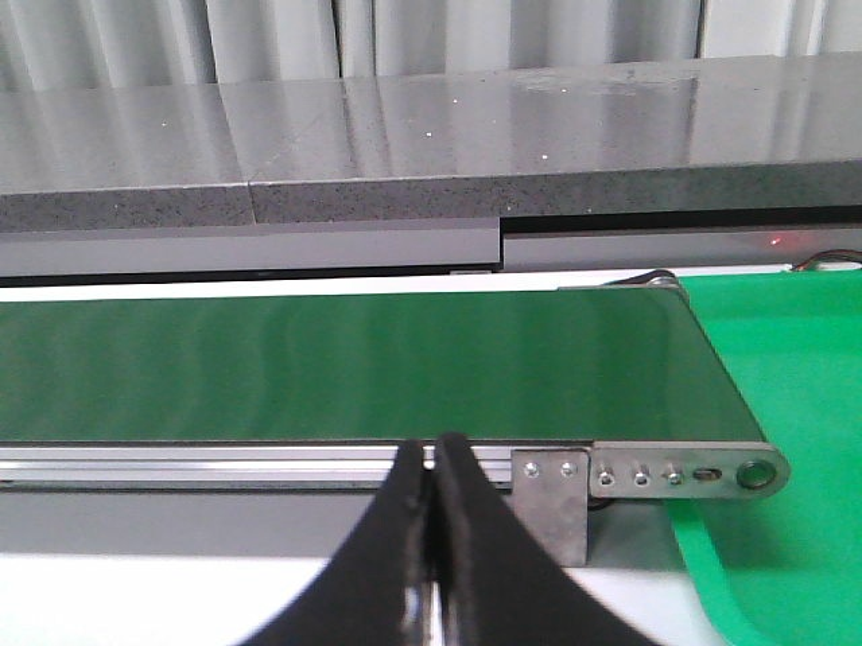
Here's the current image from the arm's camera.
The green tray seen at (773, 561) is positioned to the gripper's right.
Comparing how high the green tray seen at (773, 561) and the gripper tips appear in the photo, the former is lower.
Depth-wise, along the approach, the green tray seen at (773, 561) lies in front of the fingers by 151 mm.
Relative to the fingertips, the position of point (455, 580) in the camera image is lower.
